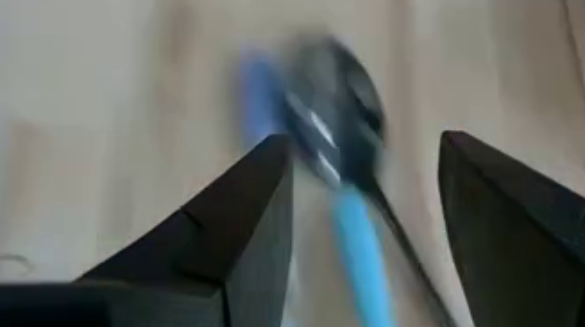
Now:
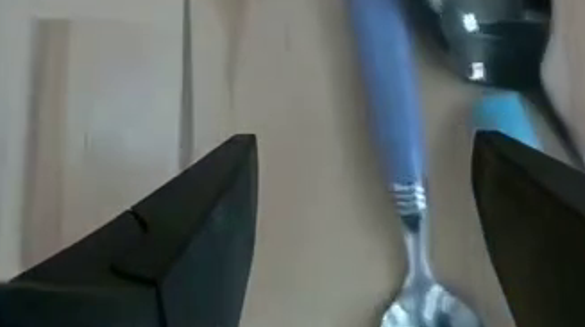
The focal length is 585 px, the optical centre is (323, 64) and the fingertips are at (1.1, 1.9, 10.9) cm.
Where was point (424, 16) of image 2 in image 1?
[297, 134]
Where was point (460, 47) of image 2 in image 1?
[322, 157]
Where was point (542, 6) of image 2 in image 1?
[378, 131]
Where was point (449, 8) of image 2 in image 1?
[313, 128]
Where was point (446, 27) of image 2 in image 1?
[312, 142]
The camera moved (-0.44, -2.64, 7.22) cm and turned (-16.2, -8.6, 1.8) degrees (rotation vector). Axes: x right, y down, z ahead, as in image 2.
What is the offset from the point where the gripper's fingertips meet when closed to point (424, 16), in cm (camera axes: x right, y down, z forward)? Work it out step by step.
Match in image 1: (297, 134)
Lens distortion: small
Corrected for the turn = (297, 134) rotated by (16.2, 8.6, -1.8) degrees = (385, -34)
Parallax in y = -34 - 16 = -50 px
Pixels from centre = -34 - 64 = -98 px
Depth = (focal length * move down - pixels from centre * move ahead) / parallax = (585 * (-2.64) - (-98) * 7.22) / (-50) = (-1544.4 - (-707.56)) / (-50) = -836.84 / (-50) = 16.7 cm
Right of the camera = (x - centre x) * depth / focal length = (424 - 323) * 16.7 / 585 = 2.9 cm
Down from the camera = (y - centre y) * depth / focal length = (16 - 64) * 16.7 / 585 = -1.4 cm
From the fingertips = (right, down, depth) - fingertips = (2.9, -1.4, 16.7) - (1.1, 1.9, 10.9) = (1.8, -3.3, 5.8) cm
Between the fingers? no
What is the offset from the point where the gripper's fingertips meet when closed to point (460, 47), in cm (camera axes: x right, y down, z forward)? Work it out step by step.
Match in image 1: (322, 157)
Lens distortion: small
Corrected for the turn = (322, 157) rotated by (16.2, 8.6, -1.8) degrees = (411, -11)
Parallax in y = -11 - 47 = -58 px
Pixels from centre = -11 - 64 = -75 px
Depth = (focal length * move down - pixels from centre * move ahead) / parallax = (585 * (-2.64) - (-75) * 7.22) / (-58) = (-1544.4 - (-541.5)) / (-58) = -1002.9 / (-58) = 17.3 cm
Right of the camera = (x - centre x) * depth / focal length = (460 - 323) * 17.3 / 585 = 4.1 cm
Down from the camera = (y - centre y) * depth / focal length = (47 - 64) * 17.3 / 585 = -0.5 cm
From the fingertips = (right, down, depth) - fingertips = (4.1, -0.5, 17.3) - (1.1, 1.9, 10.9) = (3.0, -2.4, 6.4) cm
Between the fingers? no
